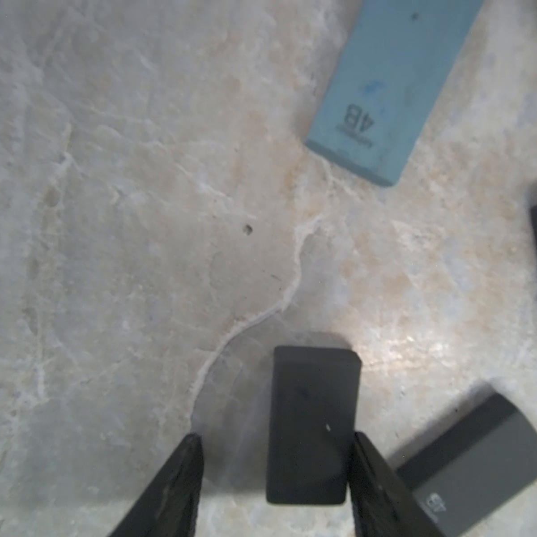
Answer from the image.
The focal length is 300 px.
When the black eraser seen at (x=311, y=428) is spotted after the grey eraser seen at (x=476, y=465) during a straight side-to-side glance across the photo, toward which side, right or left, is the glance moving? Format: JSON
Answer: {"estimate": "left"}
Which sits closer to the frame's left border: the grey eraser seen at (x=476, y=465) or the black eraser seen at (x=311, y=428)? Format: JSON
Answer: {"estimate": "the black eraser"}
